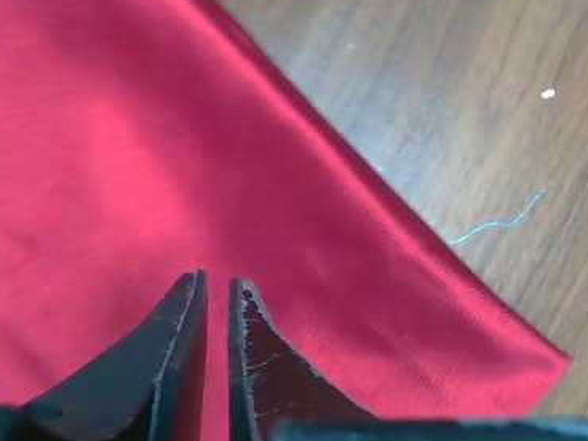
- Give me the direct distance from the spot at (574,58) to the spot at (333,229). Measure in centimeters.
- roughly 11.5 cm
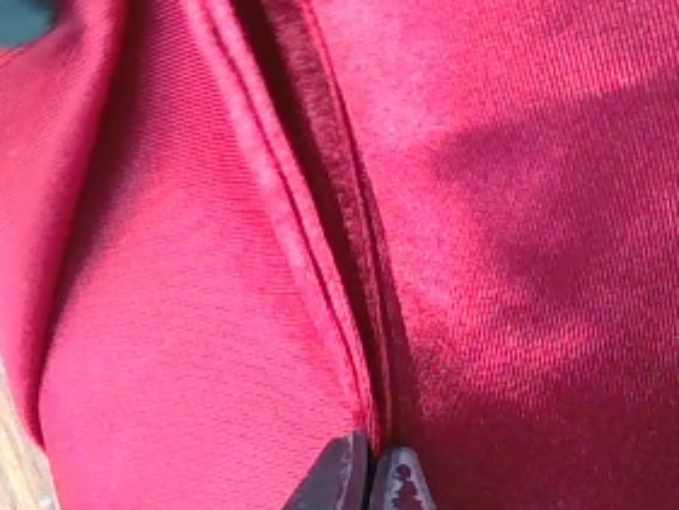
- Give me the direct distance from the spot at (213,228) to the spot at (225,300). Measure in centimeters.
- roughly 1.2 cm
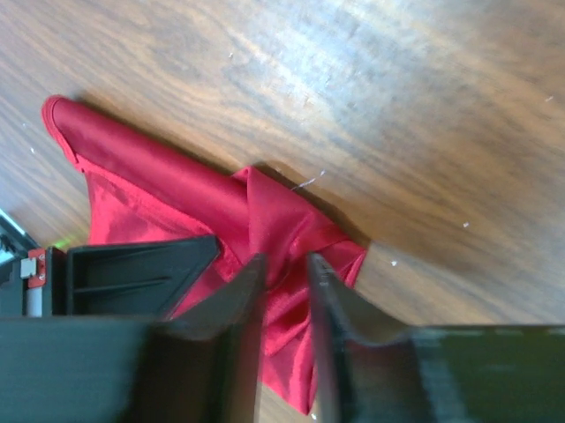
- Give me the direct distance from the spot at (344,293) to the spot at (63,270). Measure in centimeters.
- roughly 15.8 cm
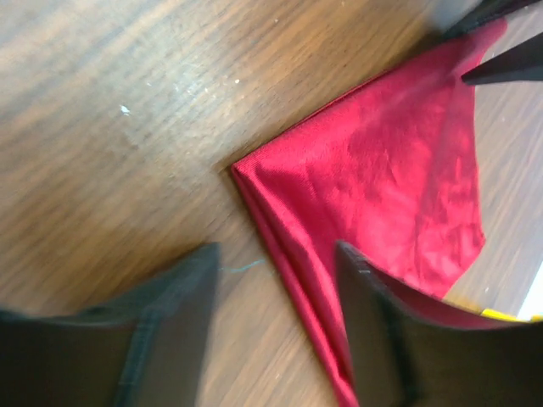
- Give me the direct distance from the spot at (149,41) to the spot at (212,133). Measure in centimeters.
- roughly 4.1 cm
